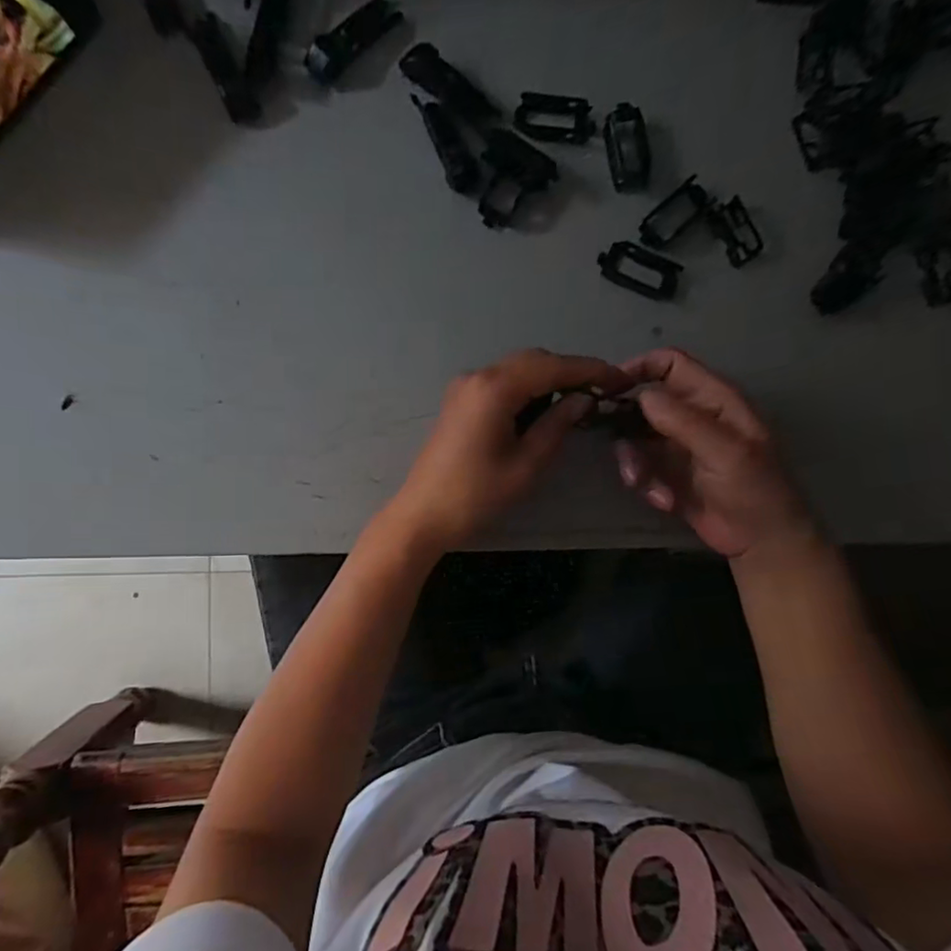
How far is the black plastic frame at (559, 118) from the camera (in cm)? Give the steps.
Edges: (513, 116), (595, 126)
Real size ≈ 5.1 cm
Size in the image = sqrt((595 - 513)^2 + (126 - 116)^2) = 83 px
Focal length ≈ 600 px
Distance from the camera = focal length * real size / size in the image = 600 * 5.1 / 83 = 36.9 cm
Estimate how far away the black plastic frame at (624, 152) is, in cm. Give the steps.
Edges: (619, 103), (635, 192)
Real size ≈ 5.6 cm
Size in the image = sqrt((635 - 619)^2 + (192 - 103)^2) = 90 px
Distance from the camera = focal length * real size / size in the image = 600 * 5.6 / 90 = 37.3 cm
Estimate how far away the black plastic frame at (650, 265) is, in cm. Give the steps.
Edges: (600, 252), (678, 287)
Real size ≈ 5.3 cm
Size in the image = sqrt((678 - 600)^2 + (287 - 252)^2) = 85 px
Distance from the camera = focal length * real size / size in the image = 600 * 5.3 / 85 = 37.4 cm
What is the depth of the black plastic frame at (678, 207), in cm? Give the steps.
Edges: (642, 243), (704, 188)
Real size ≈ 5.2 cm
Size in the image = sqrt((704 - 642)^2 + (243 - 188)^2) = 83 px
Distance from the camera = focal length * real size / size in the image = 600 * 5.2 / 83 = 37.6 cm
